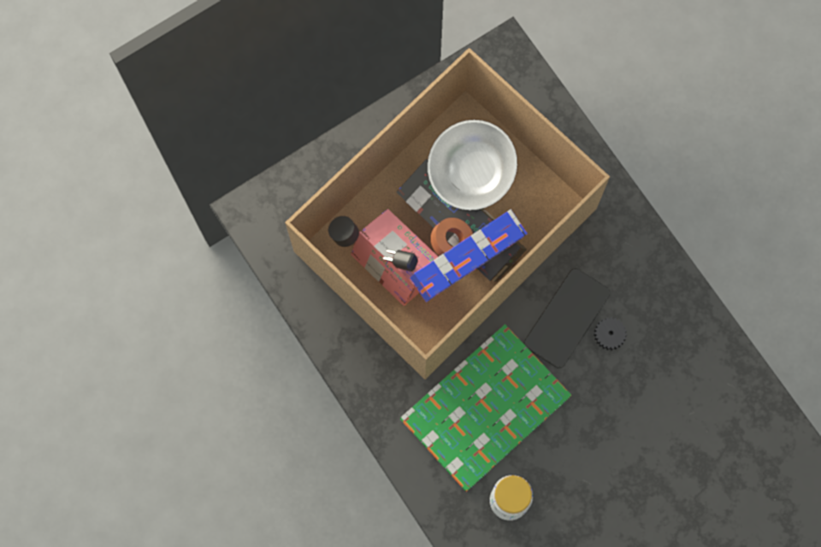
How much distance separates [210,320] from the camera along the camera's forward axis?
10.912 ft

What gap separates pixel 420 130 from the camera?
2.444 metres

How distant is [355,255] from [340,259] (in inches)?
1.49

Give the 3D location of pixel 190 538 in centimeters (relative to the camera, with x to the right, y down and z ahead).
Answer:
(-47.6, 57.2, 320.8)

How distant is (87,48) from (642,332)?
5.574 feet

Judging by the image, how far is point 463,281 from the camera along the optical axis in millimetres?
2400

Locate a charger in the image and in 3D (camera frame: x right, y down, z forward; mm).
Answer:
(404, 260), at (-10, -20, 2276)

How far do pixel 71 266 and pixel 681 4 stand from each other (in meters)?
1.545

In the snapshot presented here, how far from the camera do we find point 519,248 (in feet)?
7.619

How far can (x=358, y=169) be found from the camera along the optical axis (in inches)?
91.80

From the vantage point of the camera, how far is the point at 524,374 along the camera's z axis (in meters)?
2.350

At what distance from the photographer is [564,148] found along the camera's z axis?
7.590 ft

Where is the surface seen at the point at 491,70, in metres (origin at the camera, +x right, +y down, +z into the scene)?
(0.126, -0.316, 2.311)

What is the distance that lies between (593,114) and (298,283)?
1265mm

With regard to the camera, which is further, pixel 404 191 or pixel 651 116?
pixel 651 116

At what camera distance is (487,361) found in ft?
7.725

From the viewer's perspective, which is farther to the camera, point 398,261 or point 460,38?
point 460,38
